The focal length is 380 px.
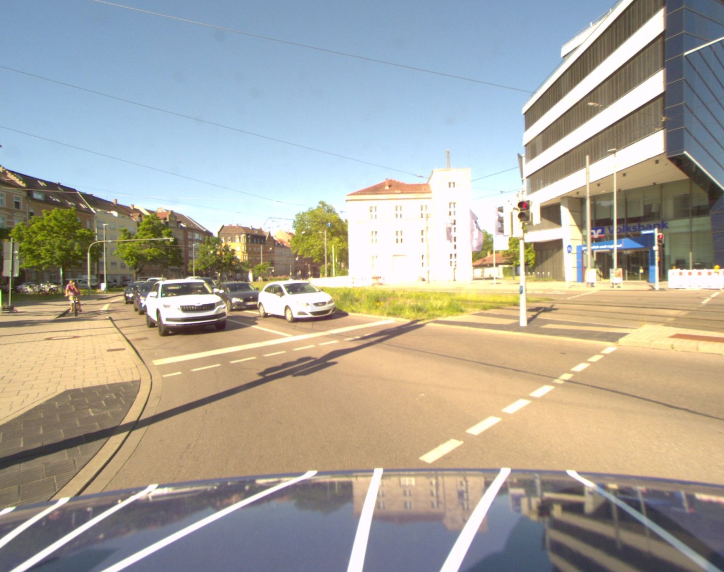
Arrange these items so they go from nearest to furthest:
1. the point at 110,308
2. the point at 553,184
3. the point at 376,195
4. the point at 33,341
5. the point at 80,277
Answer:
the point at 33,341 → the point at 110,308 → the point at 553,184 → the point at 376,195 → the point at 80,277

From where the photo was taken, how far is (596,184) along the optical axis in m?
30.1

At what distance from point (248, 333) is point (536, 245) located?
1662 inches

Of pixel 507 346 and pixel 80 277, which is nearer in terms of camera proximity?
pixel 507 346

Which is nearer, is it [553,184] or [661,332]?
[661,332]

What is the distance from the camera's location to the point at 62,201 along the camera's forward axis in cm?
6960

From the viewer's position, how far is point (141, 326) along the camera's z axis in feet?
49.2

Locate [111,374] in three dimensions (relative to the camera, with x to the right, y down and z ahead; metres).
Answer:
(-4.67, 1.66, 7.31)

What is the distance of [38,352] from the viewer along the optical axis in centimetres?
930

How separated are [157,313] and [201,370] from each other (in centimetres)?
440

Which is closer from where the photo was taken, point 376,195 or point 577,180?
point 577,180

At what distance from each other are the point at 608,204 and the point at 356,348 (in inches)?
1404

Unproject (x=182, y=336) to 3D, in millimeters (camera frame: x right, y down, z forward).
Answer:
(-5437, 1537, 11812)

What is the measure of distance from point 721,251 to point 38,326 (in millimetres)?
39509

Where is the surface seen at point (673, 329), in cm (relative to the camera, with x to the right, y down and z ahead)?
(769, 106, 889)

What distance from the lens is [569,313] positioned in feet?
40.9

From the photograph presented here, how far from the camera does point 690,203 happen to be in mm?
30861

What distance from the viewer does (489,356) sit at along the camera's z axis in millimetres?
6986

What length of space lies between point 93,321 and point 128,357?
10070 millimetres

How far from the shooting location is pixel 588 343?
24.8 feet

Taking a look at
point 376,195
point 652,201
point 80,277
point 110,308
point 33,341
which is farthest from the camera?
point 80,277

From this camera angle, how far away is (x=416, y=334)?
9.91m

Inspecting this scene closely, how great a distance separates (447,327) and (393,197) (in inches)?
1757
